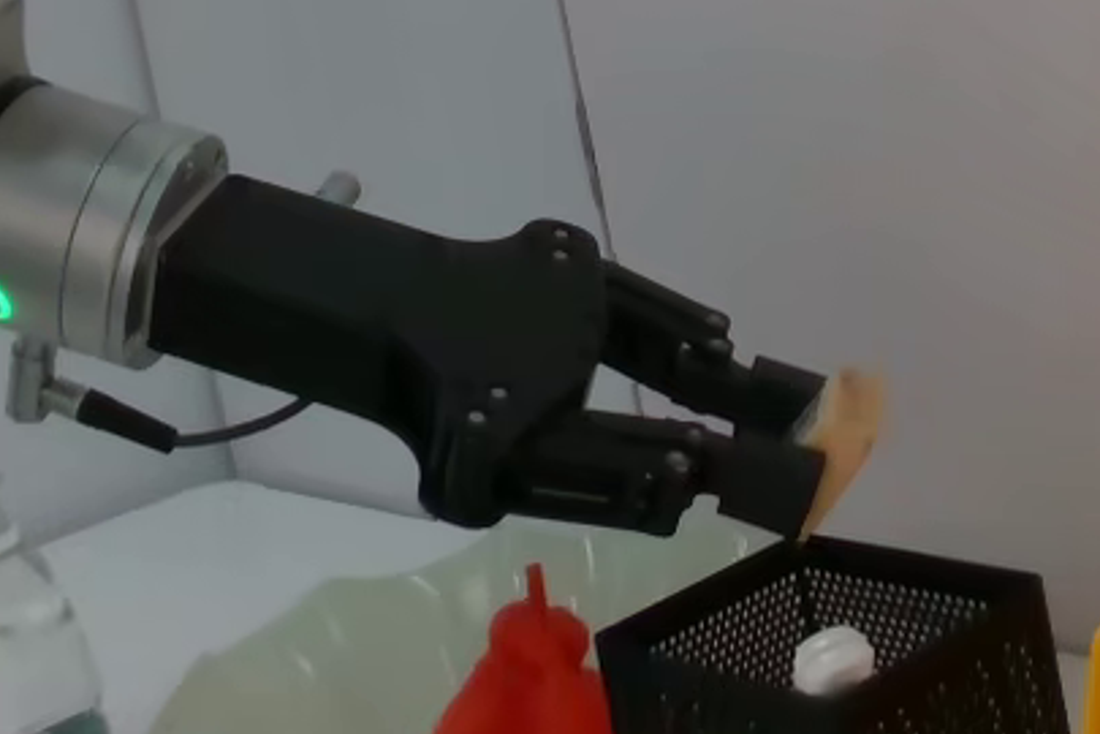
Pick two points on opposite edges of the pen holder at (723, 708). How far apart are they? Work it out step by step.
Real size ~ 10.1 cm
Edge pixels: (598, 656), (1055, 656)
Size in the image = 1055 - 598 = 457 px
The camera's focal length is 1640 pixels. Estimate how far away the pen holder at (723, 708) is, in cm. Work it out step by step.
Depth = focal length * real size / size in the image = 1640 * 10.1 / 457 = 36.2 cm
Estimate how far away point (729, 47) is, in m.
0.634
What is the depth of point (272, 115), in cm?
90.5
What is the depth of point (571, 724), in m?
0.454
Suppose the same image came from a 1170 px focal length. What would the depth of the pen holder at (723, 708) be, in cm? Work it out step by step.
Depth = focal length * real size / size in the image = 1170 * 10.1 / 457 = 25.9 cm
